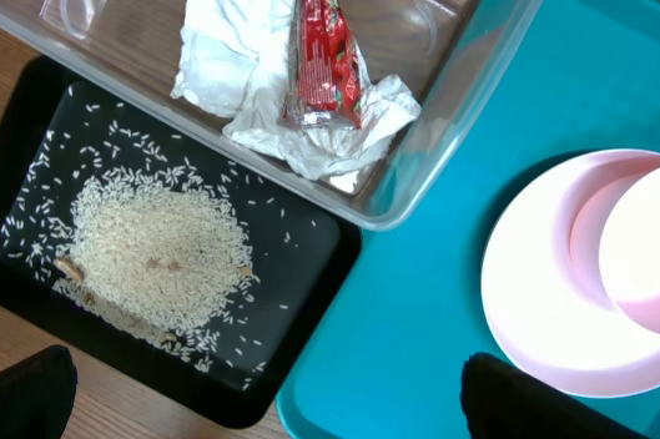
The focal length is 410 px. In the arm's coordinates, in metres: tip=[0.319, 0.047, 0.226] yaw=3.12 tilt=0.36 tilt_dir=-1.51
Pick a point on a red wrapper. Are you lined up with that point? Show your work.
Red wrapper: at (323, 99)
Spot straight below the gripper: (278, 241)
Error right in the image: about 0.029 m
Error up in the image: about 0.100 m
Image right, in the arm's axes = (cos(yaw), sin(yaw)) = (cos(3.12), sin(3.12)) = (-1.000, 0.022)
Image up, in the arm's axes = (-sin(yaw), cos(yaw)) = (-0.022, -1.000)
Move = error right * image right + error up * image up = 0.029 * (-1.000, 0.022) + 0.100 * (-0.022, -1.000) = (-0.031, -0.099) m
Target = tip + move = (0.319, 0.047) + (-0.031, -0.099) = (0.288, -0.052) m
Length of the move = sqrt((-0.031)^2 + (-0.099)^2) = 0.104 m
Lined up (within 0.02 m)? 0.104 >= 0.02, so no
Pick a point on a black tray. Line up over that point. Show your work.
Black tray: at (235, 407)
Spot straight below the gripper: (278, 241)
Error right in the image: about -0.034 m
Error up in the image: about -0.135 m
Image right, in the arm's axes = (cos(yaw), sin(yaw)) = (cos(3.12), sin(3.12)) = (-1.000, 0.022)
Image up, in the arm's axes = (-sin(yaw), cos(yaw)) = (-0.022, -1.000)
Move = error right * image right + error up * image up = -0.034 * (-1.000, 0.022) + (-0.135) * (-0.022, -1.000) = (0.037, 0.134) m
Target = tip + move = (0.319, 0.047) + (0.037, 0.134) = (0.356, 0.181) m
Length of the move = sqrt(0.037^2 + 0.134^2) = 0.139 m
Lined up to begin with (within 0.02 m)? 0.139 >= 0.02, so no
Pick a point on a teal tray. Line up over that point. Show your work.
Teal tray: at (367, 397)
Spot straight below the gripper: (278, 241)
Error right in the image: about 0.076 m
Error up in the image: about -0.131 m
Image right, in the arm's axes = (cos(yaw), sin(yaw)) = (cos(3.12), sin(3.12)) = (-1.000, 0.022)
Image up, in the arm's axes = (-sin(yaw), cos(yaw)) = (-0.022, -1.000)
Move = error right * image right + error up * image up = 0.076 * (-1.000, 0.022) + (-0.131) * (-0.022, -1.000) = (-0.073, 0.133) m
Target = tip + move = (0.319, 0.047) + (-0.073, 0.133) = (0.246, 0.180) m
Length of the move = sqrt((-0.073)^2 + 0.133^2) = 0.152 m
Lined up to begin with (within 0.02 m)? 0.152 >= 0.02, so no
